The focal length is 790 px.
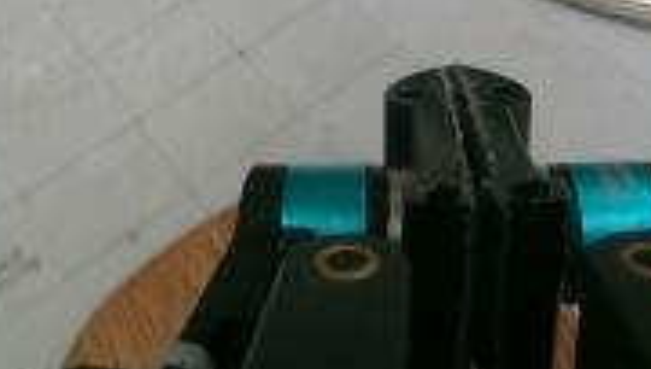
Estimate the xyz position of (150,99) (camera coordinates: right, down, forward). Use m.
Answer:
(-0.033, -0.016, 0.151)

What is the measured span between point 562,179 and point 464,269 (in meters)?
0.01

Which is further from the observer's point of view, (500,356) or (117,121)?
(117,121)

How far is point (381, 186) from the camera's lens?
0.08 meters

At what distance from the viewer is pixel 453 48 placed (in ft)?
0.48

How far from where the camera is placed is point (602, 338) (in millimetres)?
66

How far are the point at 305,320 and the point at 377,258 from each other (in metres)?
0.01

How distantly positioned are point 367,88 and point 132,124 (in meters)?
0.04

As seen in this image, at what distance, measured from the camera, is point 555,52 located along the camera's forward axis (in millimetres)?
144

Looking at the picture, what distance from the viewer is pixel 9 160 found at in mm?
148

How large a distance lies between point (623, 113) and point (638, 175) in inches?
2.48

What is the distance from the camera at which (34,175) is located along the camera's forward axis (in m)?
0.15

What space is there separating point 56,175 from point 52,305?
0.082 feet

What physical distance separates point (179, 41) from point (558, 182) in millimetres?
101

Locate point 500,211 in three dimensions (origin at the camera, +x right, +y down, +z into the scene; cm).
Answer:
(1.6, 0.2, 7.3)

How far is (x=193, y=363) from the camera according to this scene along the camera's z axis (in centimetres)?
7.0

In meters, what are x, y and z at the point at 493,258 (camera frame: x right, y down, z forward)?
(0.016, 0.007, 0.075)

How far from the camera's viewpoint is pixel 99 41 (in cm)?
15.9

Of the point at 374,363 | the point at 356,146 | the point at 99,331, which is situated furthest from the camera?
the point at 356,146

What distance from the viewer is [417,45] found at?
5.87 inches

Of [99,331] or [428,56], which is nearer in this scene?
[99,331]

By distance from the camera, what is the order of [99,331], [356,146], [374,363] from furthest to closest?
[356,146] → [99,331] → [374,363]

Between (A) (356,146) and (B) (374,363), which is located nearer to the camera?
(B) (374,363)
